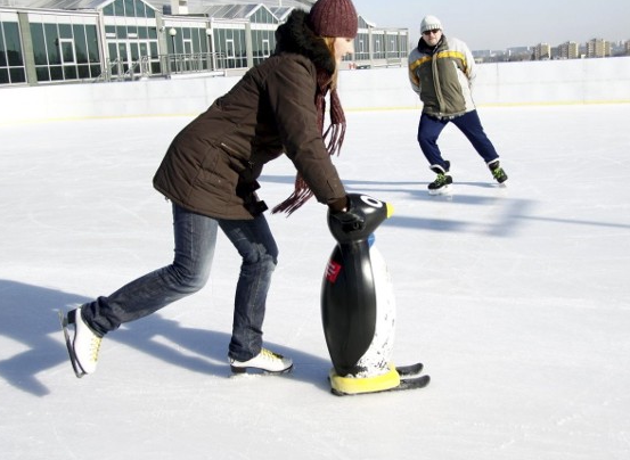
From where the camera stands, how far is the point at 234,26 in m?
30.1

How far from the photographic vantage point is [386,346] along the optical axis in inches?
82.5

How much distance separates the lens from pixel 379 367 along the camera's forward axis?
2097mm

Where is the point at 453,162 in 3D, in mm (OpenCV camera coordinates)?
(1324, -645, 6754)

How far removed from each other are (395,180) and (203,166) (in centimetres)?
407

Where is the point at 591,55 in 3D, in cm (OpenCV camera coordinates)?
(505, -319, 1290)

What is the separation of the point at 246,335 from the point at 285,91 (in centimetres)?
80

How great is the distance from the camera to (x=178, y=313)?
2.90m

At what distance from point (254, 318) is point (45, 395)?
690 millimetres

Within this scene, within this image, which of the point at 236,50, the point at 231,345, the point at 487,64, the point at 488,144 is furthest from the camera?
the point at 236,50

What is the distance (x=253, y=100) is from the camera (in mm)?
1923

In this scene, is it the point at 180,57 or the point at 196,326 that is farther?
the point at 180,57

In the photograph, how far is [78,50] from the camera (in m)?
22.1

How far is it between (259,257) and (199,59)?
83.4ft

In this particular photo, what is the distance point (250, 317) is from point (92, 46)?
882 inches

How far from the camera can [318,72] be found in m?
1.89

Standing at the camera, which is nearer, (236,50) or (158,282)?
(158,282)

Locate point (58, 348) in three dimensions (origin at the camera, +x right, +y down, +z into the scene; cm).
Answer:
(-93, 43, 260)

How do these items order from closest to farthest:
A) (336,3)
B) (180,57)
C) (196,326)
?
(336,3) → (196,326) → (180,57)

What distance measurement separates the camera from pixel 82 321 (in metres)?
2.10

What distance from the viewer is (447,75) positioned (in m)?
5.04

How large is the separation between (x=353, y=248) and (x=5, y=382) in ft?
4.07

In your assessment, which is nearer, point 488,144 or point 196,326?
point 196,326
